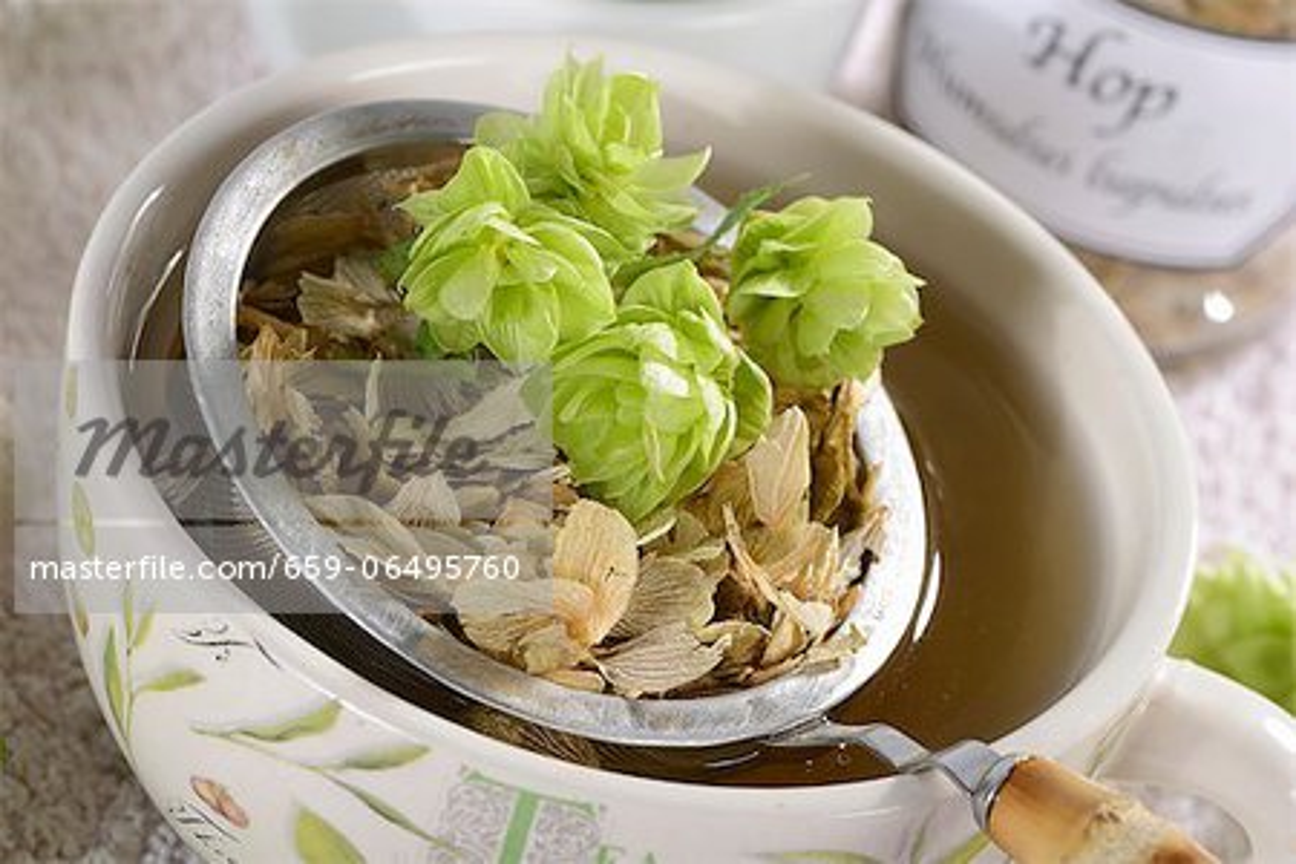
Width across the green hop cone at [658, 396], please. (Unit: centimetres) Digits only.
2.4
